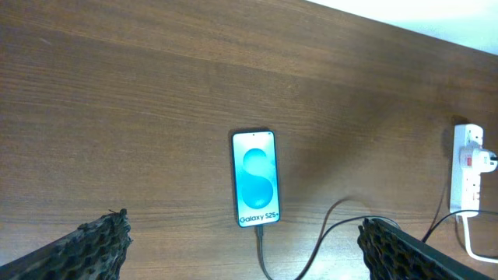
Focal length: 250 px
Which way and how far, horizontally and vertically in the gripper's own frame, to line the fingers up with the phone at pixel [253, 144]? right: 0.6 cm and down: 12.1 cm
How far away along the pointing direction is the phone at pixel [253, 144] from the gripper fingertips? 31.1 cm
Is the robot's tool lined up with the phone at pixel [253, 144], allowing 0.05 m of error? no
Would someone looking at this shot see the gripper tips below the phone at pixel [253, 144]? yes
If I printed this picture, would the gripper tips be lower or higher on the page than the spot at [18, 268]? higher
